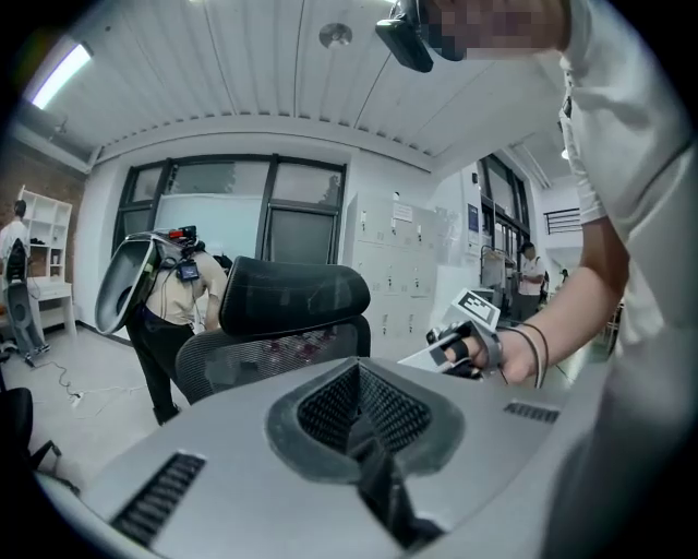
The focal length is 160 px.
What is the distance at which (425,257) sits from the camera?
1.561 metres

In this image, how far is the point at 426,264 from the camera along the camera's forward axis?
157.1cm

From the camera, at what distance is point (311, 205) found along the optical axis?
1.930 m

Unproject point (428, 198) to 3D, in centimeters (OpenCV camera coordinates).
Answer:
(109.0, -112.1, 206.6)

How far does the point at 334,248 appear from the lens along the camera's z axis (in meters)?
2.089

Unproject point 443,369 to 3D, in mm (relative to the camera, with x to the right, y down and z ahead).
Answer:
(97, 96, 146)

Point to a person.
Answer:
[176,300]

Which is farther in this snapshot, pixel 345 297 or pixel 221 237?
pixel 221 237

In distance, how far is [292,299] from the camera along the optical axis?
1.109 feet

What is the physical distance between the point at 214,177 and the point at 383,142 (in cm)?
227.5

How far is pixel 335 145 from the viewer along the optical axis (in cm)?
167.6

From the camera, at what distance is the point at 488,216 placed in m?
2.981

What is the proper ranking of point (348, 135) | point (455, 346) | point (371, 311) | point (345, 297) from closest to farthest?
point (455, 346)
point (345, 297)
point (371, 311)
point (348, 135)

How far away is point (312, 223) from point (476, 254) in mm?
2613

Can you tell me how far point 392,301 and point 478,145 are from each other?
202.1 centimetres

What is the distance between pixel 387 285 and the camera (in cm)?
145.6

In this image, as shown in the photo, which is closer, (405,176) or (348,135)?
(348,135)

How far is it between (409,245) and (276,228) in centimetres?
156.5
